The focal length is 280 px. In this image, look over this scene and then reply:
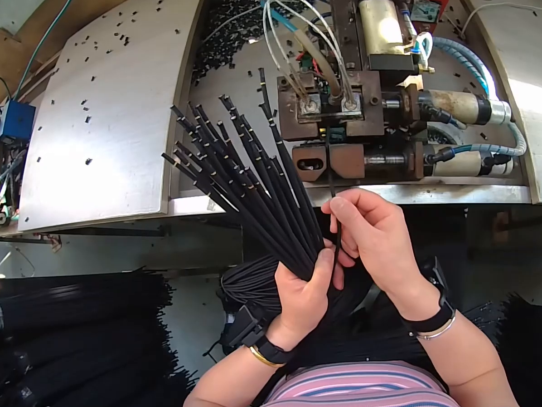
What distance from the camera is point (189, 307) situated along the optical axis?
1.080 meters

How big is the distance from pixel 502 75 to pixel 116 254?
5.411 feet

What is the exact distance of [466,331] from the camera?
0.242 meters

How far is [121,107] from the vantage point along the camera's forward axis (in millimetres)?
425

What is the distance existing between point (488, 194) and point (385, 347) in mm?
305

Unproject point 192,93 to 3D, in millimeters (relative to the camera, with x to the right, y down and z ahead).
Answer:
(-162, -222, 515)

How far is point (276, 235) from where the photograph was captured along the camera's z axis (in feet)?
0.825

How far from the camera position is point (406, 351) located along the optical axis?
1.244 feet

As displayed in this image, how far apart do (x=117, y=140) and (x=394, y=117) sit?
41.7cm

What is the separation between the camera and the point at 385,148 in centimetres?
31.2

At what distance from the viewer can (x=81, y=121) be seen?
45.4cm

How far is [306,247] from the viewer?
0.271 m

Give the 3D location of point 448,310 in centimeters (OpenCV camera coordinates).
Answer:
(19.3, 11.5, 24.4)

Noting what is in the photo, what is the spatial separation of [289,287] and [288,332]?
67mm

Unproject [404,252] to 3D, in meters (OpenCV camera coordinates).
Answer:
(0.129, 0.046, 0.245)

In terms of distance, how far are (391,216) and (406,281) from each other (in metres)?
0.068

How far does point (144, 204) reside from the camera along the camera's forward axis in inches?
14.54

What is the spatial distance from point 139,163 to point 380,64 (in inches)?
13.74
